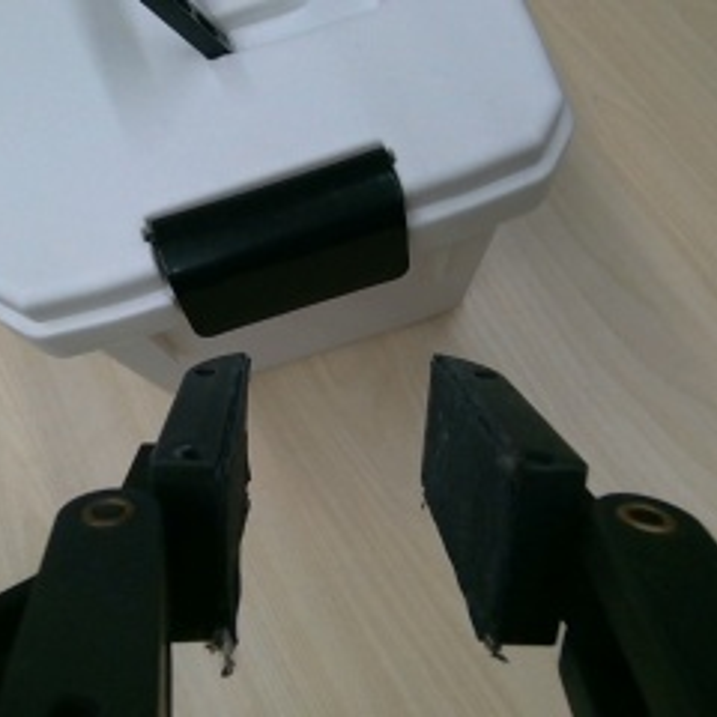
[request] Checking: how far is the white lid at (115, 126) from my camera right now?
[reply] Roughly 189 millimetres.
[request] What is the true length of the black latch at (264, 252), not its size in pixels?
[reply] Looks like 66 millimetres.
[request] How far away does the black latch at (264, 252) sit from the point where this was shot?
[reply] Looks like 176 millimetres.
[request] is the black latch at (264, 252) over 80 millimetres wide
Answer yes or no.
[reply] no
